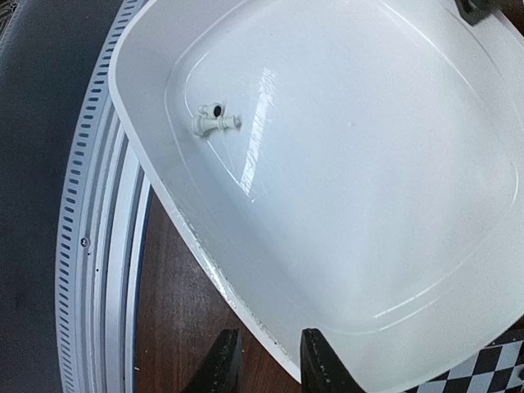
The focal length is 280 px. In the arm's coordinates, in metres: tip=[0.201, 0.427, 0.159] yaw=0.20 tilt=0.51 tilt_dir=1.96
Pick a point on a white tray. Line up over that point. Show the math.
White tray: pixel (357, 214)
Spot straight below the gripper: (287, 274)
Gap right in the picture ≈ 0.060 m
Gap up in the picture ≈ 0.048 m
Picture right, in the arm's axes = (cos(yaw), sin(yaw)) = (cos(0.20), sin(0.20)) = (0.980, 0.199)
Picture up, in the arm's axes = (-sin(yaw), cos(yaw)) = (-0.199, 0.980)
Move = gap right × picture right + gap up × picture up = 0.060 × (0.980, 0.199) + 0.048 × (-0.199, 0.980) = (0.049, 0.059) m
New position = tip + move = (0.201, 0.427) + (0.049, 0.059) = (0.250, 0.486) m
Length of the move = √(0.049² + 0.059²) = 0.077 m
Lined up to begin with (within 0.02 m)? 0.077 ≥ 0.02, so no
